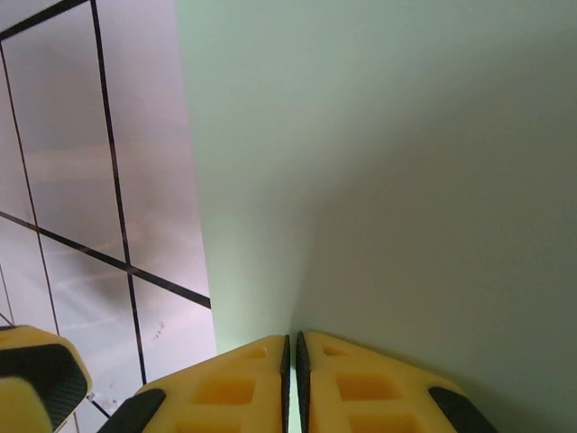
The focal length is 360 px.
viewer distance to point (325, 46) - 7.1 cm.
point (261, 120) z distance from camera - 8.5 cm.
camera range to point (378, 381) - 7.0 cm.
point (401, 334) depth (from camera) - 7.5 cm.
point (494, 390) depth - 6.5 cm.
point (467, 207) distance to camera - 6.1 cm.
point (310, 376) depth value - 6.9 cm.
